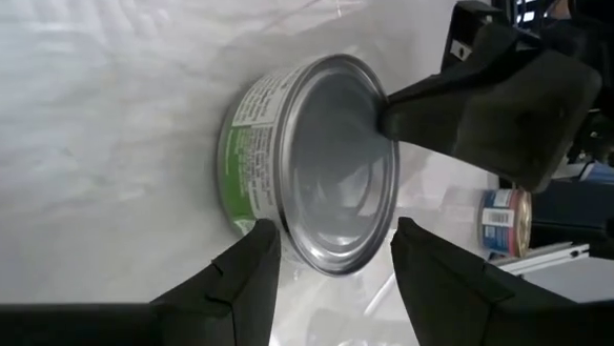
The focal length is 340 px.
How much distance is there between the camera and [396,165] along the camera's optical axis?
0.531ft

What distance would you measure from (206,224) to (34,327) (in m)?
0.09

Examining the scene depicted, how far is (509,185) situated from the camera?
1.591 ft

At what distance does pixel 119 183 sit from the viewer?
101 mm

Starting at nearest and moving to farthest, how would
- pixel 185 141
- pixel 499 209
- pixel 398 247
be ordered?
pixel 398 247, pixel 185 141, pixel 499 209

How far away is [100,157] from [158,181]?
19mm

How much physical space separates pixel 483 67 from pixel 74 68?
0.16 meters

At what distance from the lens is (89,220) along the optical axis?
95mm

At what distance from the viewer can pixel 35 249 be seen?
0.09m

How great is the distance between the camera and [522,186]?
0.16 m

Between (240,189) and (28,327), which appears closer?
(28,327)

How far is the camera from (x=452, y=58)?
226 mm

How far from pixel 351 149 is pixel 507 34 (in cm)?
10.6

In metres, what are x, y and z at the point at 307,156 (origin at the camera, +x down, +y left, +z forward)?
(-0.006, 0.000, 0.118)

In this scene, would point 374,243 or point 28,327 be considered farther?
point 374,243

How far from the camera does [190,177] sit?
0.12 m

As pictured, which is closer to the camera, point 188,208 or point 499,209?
point 188,208

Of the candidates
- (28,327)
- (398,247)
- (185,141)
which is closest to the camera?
(28,327)

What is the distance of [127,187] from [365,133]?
9.2cm

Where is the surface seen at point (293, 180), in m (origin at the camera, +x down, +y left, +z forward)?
(0.002, 0.004, 0.110)

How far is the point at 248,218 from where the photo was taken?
0.382 feet

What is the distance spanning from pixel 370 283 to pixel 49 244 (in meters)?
0.18

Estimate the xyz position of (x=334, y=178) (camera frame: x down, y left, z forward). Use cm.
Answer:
(0.2, -1.0, 12.9)
